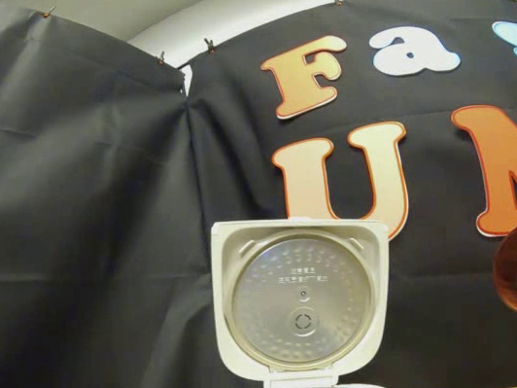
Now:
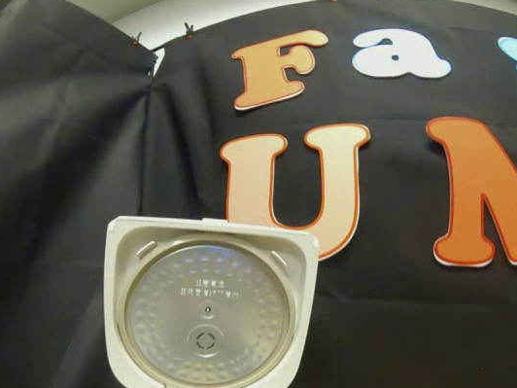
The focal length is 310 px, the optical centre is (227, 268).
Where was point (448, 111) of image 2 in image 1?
[467, 100]
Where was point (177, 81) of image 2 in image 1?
[213, 96]
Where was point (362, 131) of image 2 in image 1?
[398, 127]
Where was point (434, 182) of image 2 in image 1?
[467, 165]
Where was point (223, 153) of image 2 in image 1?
[274, 160]
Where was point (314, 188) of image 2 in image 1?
[365, 183]
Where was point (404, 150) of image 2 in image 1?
[436, 140]
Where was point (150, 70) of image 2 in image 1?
[181, 88]
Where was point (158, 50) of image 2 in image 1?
[184, 67]
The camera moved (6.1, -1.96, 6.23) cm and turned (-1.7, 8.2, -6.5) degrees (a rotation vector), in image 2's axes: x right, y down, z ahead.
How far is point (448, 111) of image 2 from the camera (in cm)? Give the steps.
In image 1: (467, 100)
Lens distortion: too large to triangulate
Depth ≈ 40.8 cm
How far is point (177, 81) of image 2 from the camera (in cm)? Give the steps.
In image 1: (213, 96)
Lens distortion: too large to triangulate
Depth ≈ 84.1 cm
